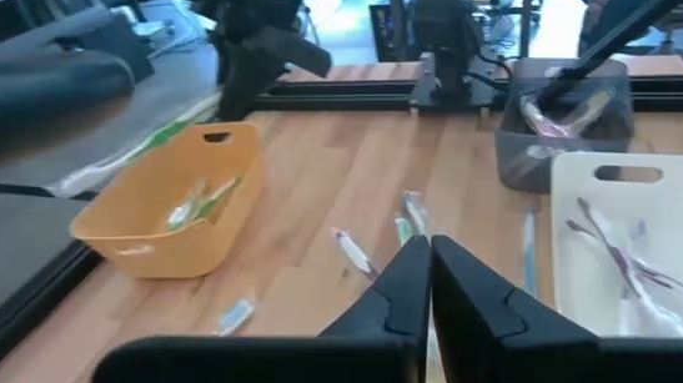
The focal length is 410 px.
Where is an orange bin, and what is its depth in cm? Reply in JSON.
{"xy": [212, 152], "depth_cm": 54.3}
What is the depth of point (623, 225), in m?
0.39
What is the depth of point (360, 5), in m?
3.98
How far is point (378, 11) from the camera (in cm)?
248.6
